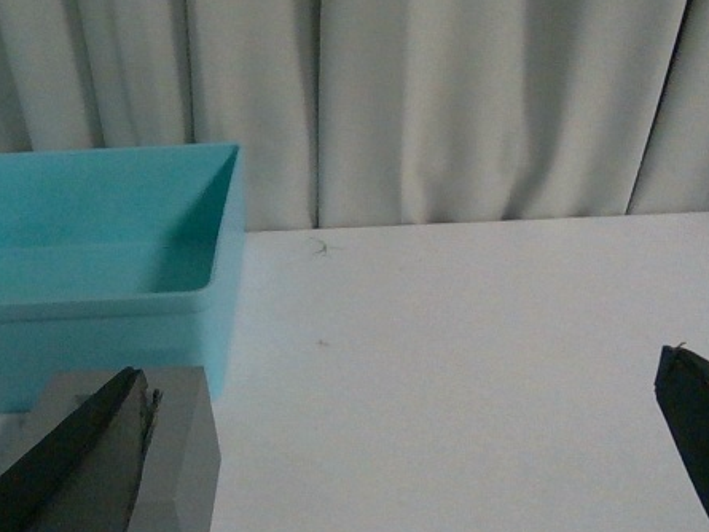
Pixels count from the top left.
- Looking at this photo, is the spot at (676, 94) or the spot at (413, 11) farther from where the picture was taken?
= spot at (676, 94)
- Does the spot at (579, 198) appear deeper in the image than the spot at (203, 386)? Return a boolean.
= true
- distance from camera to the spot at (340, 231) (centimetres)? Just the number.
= 65.1
